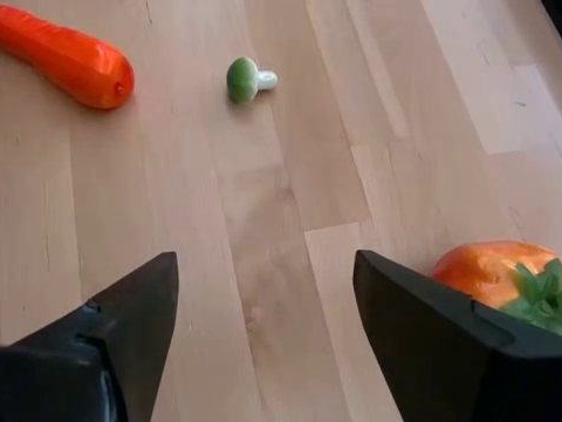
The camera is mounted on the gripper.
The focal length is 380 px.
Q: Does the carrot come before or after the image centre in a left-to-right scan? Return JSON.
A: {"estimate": "before"}
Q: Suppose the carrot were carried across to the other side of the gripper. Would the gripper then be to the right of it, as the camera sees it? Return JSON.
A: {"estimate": "no"}
